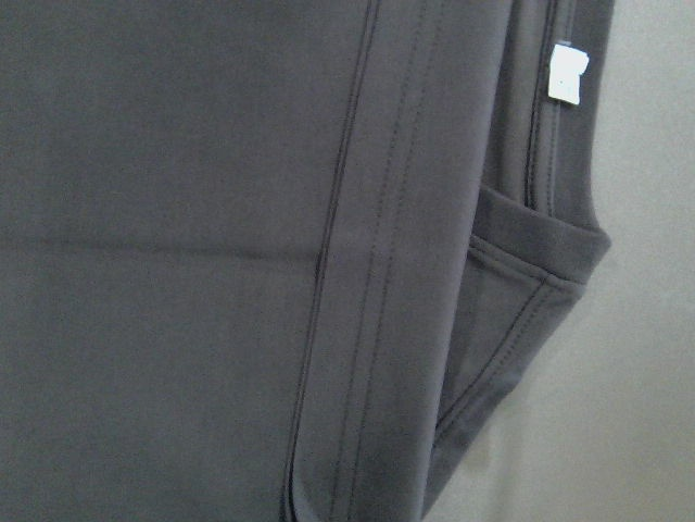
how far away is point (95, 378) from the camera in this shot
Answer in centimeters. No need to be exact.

16 cm.

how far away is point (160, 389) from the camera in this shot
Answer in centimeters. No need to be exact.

16 cm.

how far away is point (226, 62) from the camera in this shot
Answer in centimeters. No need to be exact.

16 cm.

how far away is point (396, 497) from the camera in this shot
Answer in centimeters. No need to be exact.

16 cm.

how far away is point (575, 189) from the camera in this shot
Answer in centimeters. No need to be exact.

17 cm.

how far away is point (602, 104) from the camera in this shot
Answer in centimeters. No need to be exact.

18 cm.

